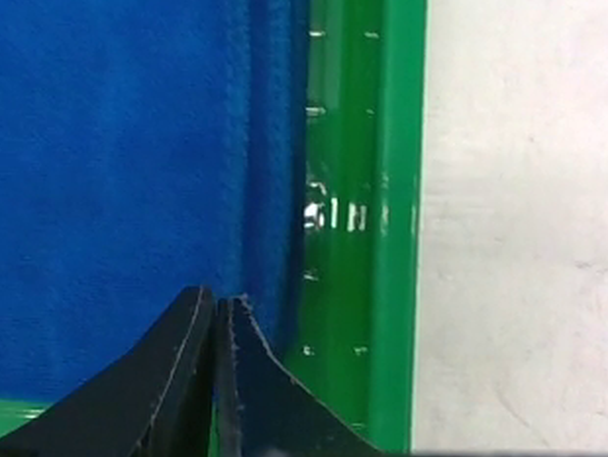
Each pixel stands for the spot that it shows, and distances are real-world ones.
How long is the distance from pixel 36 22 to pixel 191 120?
0.162 feet

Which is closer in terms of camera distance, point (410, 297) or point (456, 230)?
point (410, 297)

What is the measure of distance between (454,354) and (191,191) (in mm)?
112

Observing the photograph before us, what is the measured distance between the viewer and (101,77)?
0.199 meters

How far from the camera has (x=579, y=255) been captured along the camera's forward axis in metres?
0.262

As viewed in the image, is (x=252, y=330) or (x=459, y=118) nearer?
(x=252, y=330)

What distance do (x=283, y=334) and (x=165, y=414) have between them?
0.137 metres

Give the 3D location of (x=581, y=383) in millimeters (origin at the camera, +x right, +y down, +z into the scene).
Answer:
(91, 51, 262)

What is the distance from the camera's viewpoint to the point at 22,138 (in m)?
0.198

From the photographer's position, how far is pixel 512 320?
261 mm

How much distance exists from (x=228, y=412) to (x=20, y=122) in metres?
0.138

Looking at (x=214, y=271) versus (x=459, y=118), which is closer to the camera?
(x=214, y=271)

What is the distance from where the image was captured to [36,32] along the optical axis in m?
0.199

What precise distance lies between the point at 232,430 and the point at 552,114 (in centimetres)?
20.9

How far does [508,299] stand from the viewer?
26.1 cm

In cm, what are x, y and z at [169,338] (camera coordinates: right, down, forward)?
(-2.0, 1.6, 11.4)

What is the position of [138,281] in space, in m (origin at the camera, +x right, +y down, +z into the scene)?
(-0.043, 0.014, 0.198)

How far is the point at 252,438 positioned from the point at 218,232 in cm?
12.2

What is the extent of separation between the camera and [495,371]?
261 millimetres

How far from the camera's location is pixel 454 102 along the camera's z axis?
0.261m

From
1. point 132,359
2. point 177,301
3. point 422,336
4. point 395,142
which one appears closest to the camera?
point 132,359

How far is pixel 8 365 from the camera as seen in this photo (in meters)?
0.199

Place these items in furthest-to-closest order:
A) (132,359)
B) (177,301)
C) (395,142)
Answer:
(395,142), (177,301), (132,359)
